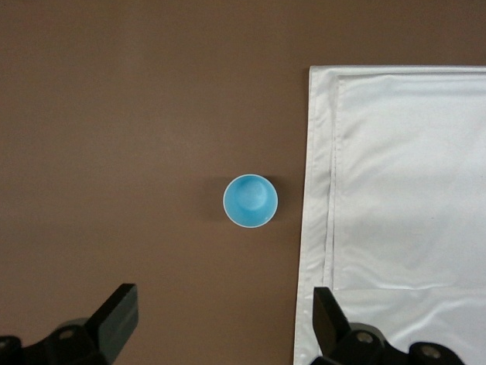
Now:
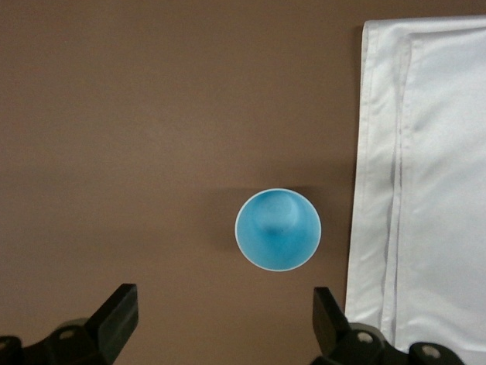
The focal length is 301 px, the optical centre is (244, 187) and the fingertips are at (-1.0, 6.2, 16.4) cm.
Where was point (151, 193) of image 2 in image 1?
[162, 182]
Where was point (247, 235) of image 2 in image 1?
[232, 209]
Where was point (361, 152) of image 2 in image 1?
[309, 152]
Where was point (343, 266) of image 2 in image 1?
[297, 230]
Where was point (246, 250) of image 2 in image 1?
[232, 218]
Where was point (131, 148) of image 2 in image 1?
[149, 149]
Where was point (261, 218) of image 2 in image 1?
[241, 197]
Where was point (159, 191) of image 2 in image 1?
[169, 180]
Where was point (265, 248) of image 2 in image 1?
[243, 216]
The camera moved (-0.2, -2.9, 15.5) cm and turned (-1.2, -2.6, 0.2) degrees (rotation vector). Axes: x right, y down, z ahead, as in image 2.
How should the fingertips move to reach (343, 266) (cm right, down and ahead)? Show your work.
Same point in image 1: (297, 230)
Lens distortion: small
Corrected for the turn = (297, 230) rotated by (1.2, 2.6, -0.2) degrees = (311, 224)
Disparity in y = 224 - 266 = -42 px
Pixels from centre = 224 - 187 = 37 px
Depth = (focal length * move down - pixels from centre * move ahead) / disparity = (301 * (-2.9) - 37 * 15.5) / (-42) = (-872.9 - 573.5) / (-42) = -1446.4 / (-42) = 34.4 cm
Right of the camera = (x - centre x) * depth / focal length = (343 - 244) * 34.4 / 301 = 11.3 cm
Down from the camera = (y - centre y) * depth / focal length = (266 - 187) * 34.4 / 301 = 9.0 cm
From the fingertips = (right, down, depth) - fingertips = (11.3, 9.0, 34.4) - (-1.0, 6.2, 16.4) = (12.3, 2.8, 18.0) cm
Would the fingertips close on that exact spot? no
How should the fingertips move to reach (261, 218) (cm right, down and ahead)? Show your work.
Same point in image 1: (241, 197)
Lens distortion: small
Corrected for the turn = (241, 197) rotated by (1.2, 2.6, -0.2) degrees = (255, 191)
Disparity in y = 191 - 218 = -27 px
Pixels from centre = 191 - 187 = 4 px
Depth = (focal length * move down - pixels from centre * move ahead) / disparity = (301 * (-2.9) - 4 * 15.5) / (-27) = (-872.9 - 62) / (-27) = -934.9 / (-27) = 34.6 cm
Right of the camera = (x - centre x) * depth / focal length = (261 - 244) * 34.6 / 301 = 2.0 cm
Down from the camera = (y - centre y) * depth / focal length = (218 - 187) * 34.6 / 301 = 3.6 cm
From the fingertips = (right, down, depth) - fingertips = (2.0, 3.6, 34.6) - (-1.0, 6.2, 16.4) = (3.0, -2.6, 18.2) cm
Would the fingertips close on that exact spot? no
